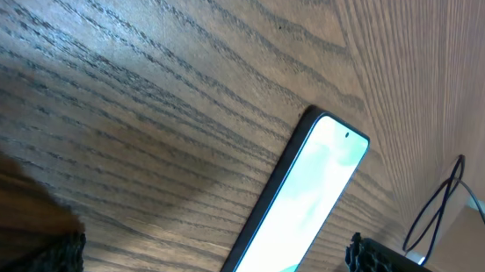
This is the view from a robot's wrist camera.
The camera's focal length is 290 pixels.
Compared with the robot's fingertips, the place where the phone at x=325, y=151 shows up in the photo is higher.
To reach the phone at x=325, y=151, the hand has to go right.
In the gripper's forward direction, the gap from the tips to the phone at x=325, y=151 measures 0.067m.
